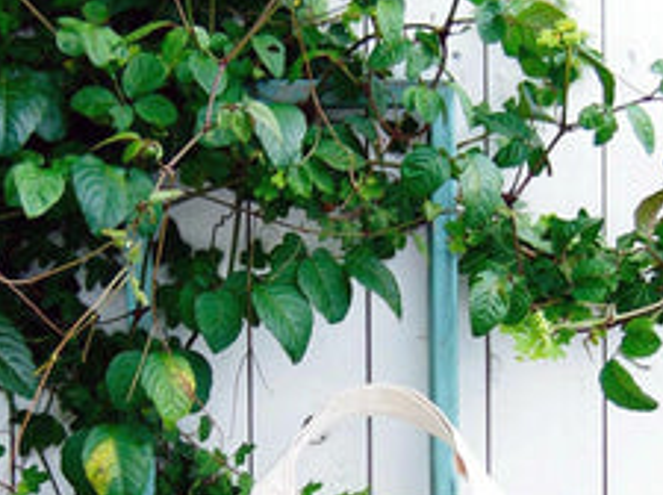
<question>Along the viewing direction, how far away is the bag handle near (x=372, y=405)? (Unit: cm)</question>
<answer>The bag handle near (x=372, y=405) is at a depth of 157cm.</answer>
